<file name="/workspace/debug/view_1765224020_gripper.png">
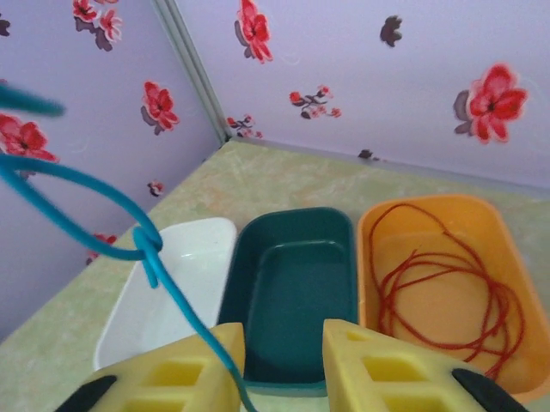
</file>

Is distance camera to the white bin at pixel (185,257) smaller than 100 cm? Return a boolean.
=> True
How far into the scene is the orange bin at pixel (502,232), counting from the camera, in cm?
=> Around 37.0 cm.
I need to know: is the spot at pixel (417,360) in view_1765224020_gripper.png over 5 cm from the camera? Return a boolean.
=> True
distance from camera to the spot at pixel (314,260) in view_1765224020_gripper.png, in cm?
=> Around 49.2 cm.
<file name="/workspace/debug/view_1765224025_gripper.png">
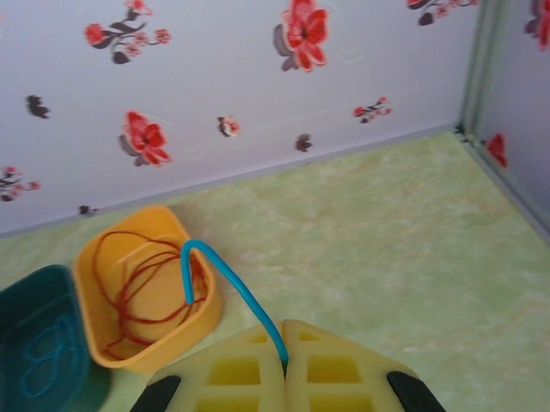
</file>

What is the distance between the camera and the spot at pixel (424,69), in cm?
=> Around 56.7 cm.
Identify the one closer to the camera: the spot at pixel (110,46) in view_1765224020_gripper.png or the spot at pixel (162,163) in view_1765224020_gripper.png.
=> The spot at pixel (110,46) in view_1765224020_gripper.png.
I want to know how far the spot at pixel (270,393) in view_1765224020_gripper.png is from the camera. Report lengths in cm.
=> Around 35.4 cm.
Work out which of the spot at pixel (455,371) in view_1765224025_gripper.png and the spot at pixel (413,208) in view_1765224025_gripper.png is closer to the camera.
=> The spot at pixel (455,371) in view_1765224025_gripper.png.
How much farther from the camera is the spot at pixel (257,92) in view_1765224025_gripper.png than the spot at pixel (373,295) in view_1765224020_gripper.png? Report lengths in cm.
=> 15.5 cm.
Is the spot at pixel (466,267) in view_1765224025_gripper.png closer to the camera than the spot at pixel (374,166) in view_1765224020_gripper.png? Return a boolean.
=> True
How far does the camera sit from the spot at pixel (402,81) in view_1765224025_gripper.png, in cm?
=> Around 58.0 cm.
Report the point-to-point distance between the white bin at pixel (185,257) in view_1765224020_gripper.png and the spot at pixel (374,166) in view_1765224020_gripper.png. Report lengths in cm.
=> Around 38.0 cm.
